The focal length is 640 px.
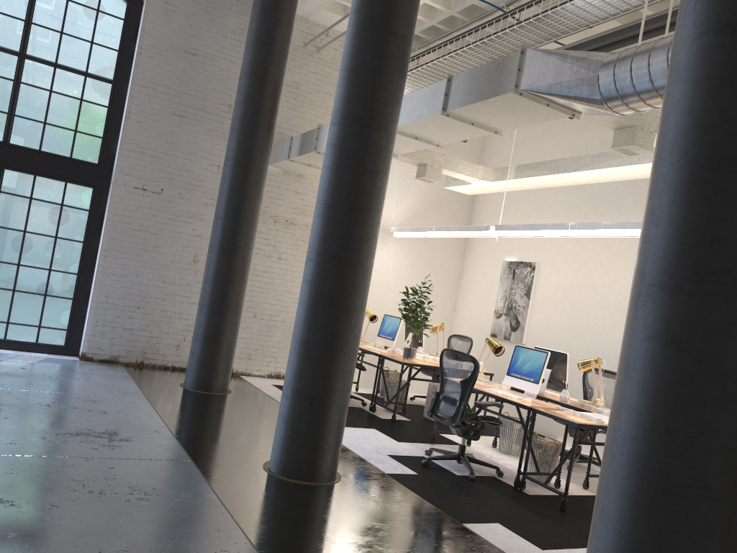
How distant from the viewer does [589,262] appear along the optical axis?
8.34 metres

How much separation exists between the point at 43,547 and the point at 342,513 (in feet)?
5.96

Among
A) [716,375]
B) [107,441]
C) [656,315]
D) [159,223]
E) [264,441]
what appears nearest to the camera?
[716,375]

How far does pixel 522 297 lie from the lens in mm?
9278

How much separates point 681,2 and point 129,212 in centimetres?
727

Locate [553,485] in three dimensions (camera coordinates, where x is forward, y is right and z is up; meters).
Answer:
(5.91, 1.72, -1.84)

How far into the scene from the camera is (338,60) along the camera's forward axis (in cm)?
946

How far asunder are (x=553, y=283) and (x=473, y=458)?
3.72 metres

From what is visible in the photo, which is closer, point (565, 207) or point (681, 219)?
point (681, 219)

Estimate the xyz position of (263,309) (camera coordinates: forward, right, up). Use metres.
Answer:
(9.17, -1.52, -0.33)

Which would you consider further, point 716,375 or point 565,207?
point 565,207

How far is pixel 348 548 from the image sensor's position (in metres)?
3.63

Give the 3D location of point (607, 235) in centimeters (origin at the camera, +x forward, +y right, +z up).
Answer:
(612, 230, 49)

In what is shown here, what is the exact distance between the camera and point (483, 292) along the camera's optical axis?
10.2 metres

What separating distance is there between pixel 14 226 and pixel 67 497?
5.41 m

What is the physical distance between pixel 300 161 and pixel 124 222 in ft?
7.84

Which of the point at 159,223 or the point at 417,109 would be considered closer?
the point at 417,109

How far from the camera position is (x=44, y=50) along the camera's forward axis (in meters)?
7.95

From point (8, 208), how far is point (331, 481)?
5.71 meters

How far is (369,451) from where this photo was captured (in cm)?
596

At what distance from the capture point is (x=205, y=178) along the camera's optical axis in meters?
8.66

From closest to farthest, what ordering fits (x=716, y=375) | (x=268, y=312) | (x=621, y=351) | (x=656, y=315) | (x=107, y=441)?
(x=716, y=375) → (x=656, y=315) → (x=621, y=351) → (x=107, y=441) → (x=268, y=312)

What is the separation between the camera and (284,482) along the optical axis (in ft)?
15.1
